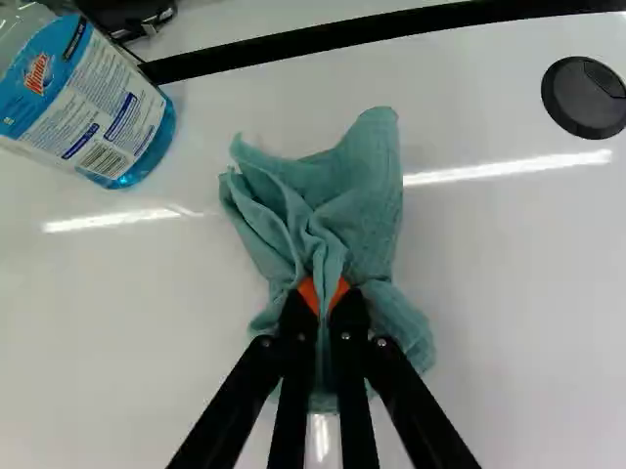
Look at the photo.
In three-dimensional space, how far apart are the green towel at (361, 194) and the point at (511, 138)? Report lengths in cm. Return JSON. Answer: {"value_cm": 17.5}
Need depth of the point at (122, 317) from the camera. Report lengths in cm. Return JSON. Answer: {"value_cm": 22.3}
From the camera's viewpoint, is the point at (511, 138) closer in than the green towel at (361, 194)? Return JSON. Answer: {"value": false}
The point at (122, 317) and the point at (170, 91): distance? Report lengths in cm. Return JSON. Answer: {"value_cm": 24.0}
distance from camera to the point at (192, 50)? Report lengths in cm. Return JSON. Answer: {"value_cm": 25.0}
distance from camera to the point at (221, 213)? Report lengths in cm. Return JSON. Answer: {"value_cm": 22.9}
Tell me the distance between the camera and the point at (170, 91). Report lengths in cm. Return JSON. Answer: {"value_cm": 25.0}
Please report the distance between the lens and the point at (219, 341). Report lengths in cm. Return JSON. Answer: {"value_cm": 21.4}
